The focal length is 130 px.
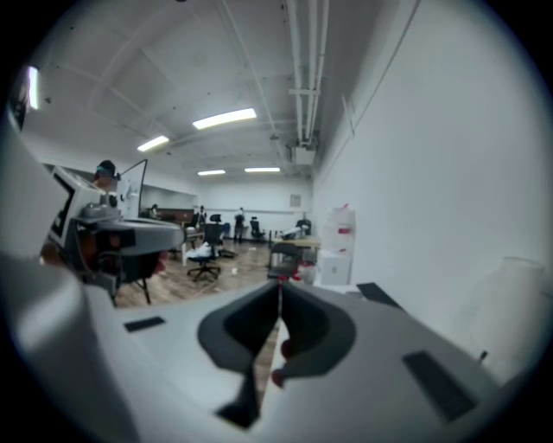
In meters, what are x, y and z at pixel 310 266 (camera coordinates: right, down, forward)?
(0.488, 0.783, 1.974)

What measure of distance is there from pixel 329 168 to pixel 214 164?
5043 mm

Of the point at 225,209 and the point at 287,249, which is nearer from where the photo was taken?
the point at 287,249

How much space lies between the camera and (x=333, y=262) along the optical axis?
3.898ft

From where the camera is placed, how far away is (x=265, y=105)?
69.11 inches

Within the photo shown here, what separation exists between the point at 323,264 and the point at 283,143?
368.4cm

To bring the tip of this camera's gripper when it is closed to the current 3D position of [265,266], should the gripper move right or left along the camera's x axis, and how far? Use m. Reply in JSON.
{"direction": "left", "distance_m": 0.381}

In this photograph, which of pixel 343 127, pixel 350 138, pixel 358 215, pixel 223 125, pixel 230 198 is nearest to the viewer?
pixel 358 215

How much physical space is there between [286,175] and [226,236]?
13.907 ft

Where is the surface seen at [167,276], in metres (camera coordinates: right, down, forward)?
(-2.227, 1.162, 1.924)

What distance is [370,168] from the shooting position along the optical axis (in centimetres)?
88.1

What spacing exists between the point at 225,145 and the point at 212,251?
351.7cm

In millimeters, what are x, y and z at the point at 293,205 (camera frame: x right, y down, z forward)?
(604, -555, 5931)

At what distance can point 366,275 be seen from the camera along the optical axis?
848 millimetres

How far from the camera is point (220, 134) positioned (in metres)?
3.112

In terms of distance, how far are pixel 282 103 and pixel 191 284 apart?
406.5cm

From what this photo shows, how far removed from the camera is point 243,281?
2326 millimetres

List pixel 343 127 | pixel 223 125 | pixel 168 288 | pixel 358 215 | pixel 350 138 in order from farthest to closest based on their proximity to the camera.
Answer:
pixel 223 125, pixel 168 288, pixel 343 127, pixel 350 138, pixel 358 215

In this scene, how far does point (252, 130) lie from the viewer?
2989mm

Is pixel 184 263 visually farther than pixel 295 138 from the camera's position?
No

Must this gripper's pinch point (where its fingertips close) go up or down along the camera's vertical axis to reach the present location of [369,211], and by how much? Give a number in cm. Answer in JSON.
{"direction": "up", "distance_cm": 10.0}

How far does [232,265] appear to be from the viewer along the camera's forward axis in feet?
10.145

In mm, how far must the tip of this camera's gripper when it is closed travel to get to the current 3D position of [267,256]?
4222

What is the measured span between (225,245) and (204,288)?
11.174 feet

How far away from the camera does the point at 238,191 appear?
6.193 metres

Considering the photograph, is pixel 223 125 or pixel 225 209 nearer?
pixel 223 125

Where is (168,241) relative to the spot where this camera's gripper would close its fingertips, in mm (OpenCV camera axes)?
(-116, -26, 7)
